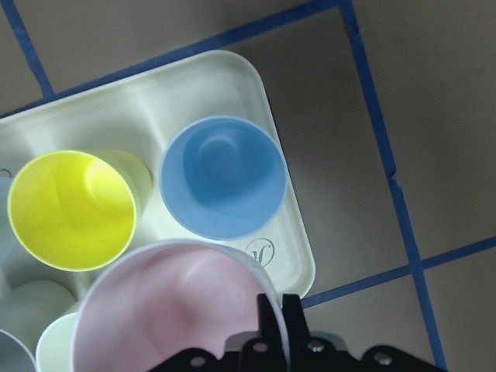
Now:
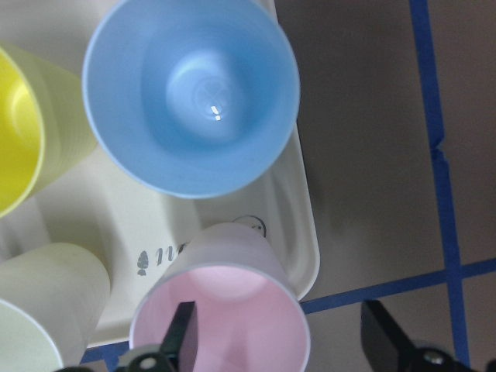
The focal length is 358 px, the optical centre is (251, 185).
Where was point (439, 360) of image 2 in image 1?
on the gripper
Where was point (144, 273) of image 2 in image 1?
hidden
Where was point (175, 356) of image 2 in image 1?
on the gripper
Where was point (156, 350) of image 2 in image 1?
on the gripper
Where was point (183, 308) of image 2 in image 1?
on the gripper
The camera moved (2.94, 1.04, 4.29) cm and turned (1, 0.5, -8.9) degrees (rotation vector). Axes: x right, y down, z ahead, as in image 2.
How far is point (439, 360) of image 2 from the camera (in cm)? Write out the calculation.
In image 1: it moves with the camera, so can't triangulate
Estimated depth ~ 10.4 cm
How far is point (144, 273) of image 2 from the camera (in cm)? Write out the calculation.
In image 1: hidden, so can't triangulate
Estimated depth ~ 25.5 cm
